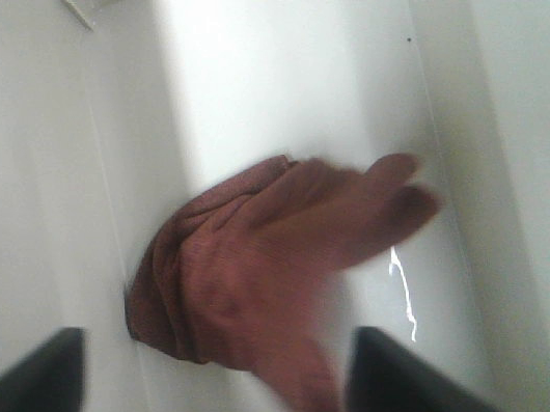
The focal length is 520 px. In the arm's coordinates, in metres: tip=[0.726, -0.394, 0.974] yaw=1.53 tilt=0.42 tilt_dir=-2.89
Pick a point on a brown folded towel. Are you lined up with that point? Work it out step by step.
Brown folded towel: pixel (239, 281)
Where the gripper would land: (251, 296)
Offset right in the image ≈ -0.007 m
Offset up in the image ≈ 0.009 m
Image right, in the arm's axes = (cos(yaw), sin(yaw)) = (cos(1.53), sin(1.53)) = (0.041, 0.999)
Image up, in the arm's axes = (-sin(yaw), cos(yaw)) = (-0.999, 0.041)
Move = offset right × image right + offset up × image up = -0.007 × (0.041, 0.999) + 0.009 × (-0.999, 0.041) = (-0.009, -0.007) m
Target = tip + move = (0.726, -0.394) + (-0.009, -0.007) = (0.717, -0.401) m
Distance to move = √((-0.009)² + (-0.007)²) = 0.011 m
Lined up (within 0.02 m)? 0.011 < 0.02, so yes
